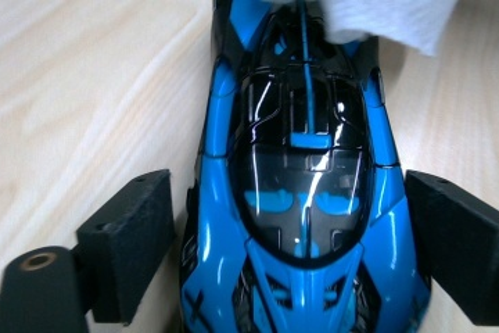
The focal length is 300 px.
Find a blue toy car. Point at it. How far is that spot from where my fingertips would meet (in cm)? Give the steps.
Where the fingertips would meet: pixel (286, 183), depth ≈ 11.2 cm
Blue toy car: pixel (298, 253), depth ≈ 6.9 cm
Ahead = object depth − fingertip depth = 6.9 − 11.2 = -4.3 cm
Right of the fingertips ≈ -0.1 cm
Down from the fingertips ≈ 1.3 cm
Total distance = √(ahead² + right² + down²) = √((-4.3)² + (-0.1)² + 1.3²) = 4.5 cm
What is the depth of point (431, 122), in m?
0.134
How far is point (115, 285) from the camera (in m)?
0.059
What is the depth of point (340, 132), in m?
0.078
